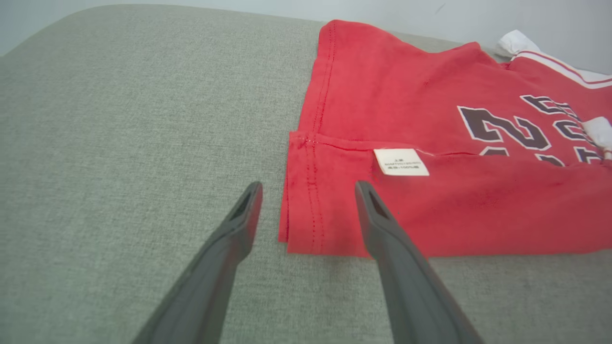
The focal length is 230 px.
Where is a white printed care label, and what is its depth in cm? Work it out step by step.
Position in the image: (400, 163)
Edge pixels: (378, 162), (422, 162)
Size in the image = 422 - 378 = 44 px
True size: about 3.0 cm
Depth = focal length * true size / size in the image = 230 * 3.0 / 44 = 15.7 cm
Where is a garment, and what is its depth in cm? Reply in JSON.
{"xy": [513, 196], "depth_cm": 15.1}
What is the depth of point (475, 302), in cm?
12.5
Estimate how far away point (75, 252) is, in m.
0.120
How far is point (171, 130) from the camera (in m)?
0.164
